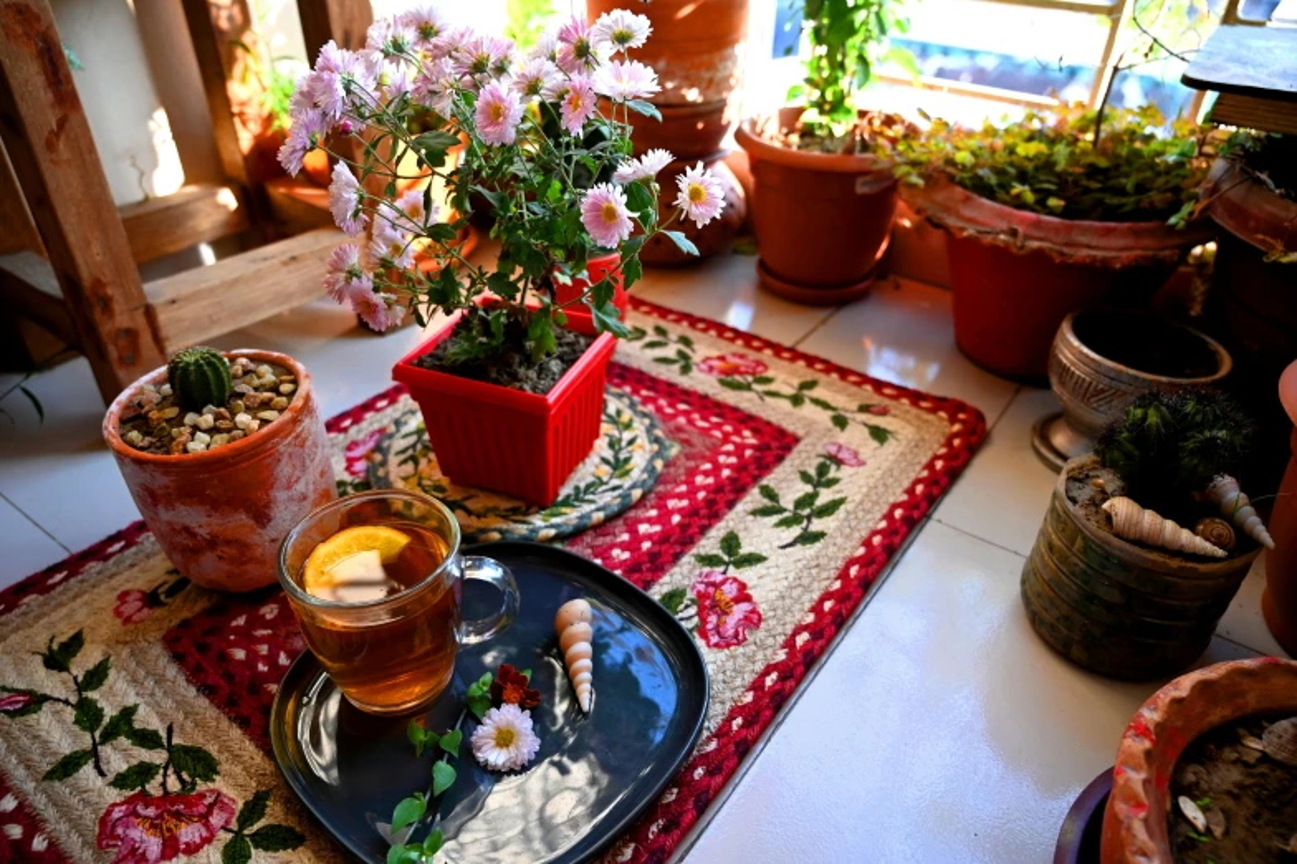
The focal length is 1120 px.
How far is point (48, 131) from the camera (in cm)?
73.2
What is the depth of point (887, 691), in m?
0.63
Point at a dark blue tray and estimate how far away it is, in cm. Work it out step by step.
Pixel: (571, 744)
Endpoints: (293, 790), (703, 671)
Span in the image = √((703 − 293)² + (790 − 671)²) = 427 px
Physical span ≈ 21.5 cm
Distance from the camera = focal length × physical span / span in the image = 1120 × 21.5 / 427 = 56.4 cm
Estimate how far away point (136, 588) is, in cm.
67.5
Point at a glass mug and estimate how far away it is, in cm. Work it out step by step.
Pixel: (401, 619)
Endpoints: (368, 492), (417, 707)
Span in the image = √((417 − 368)² + (707 − 492)²) = 221 px
Physical span ≈ 10.7 cm
Distance from the camera = focal length × physical span / span in the image = 1120 × 10.7 / 221 = 54.2 cm
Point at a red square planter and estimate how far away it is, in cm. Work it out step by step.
Pixel: (510, 422)
Endpoints: (424, 416), (598, 429)
Span in the image = √((598 − 424)² + (429 − 416)²) = 174 px
Physical span ≈ 10.9 cm
Distance from the camera = focal length × physical span / span in the image = 1120 × 10.9 / 174 = 70.2 cm
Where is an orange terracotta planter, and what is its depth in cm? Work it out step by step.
Pixel: (230, 487)
Endpoints: (151, 530), (326, 436)
Span in the image = √((326 − 151)² + (530 − 436)²) = 199 px
Physical span ≈ 11.2 cm
Distance from the camera = focal length × physical span / span in the image = 1120 × 11.2 / 199 = 63.0 cm
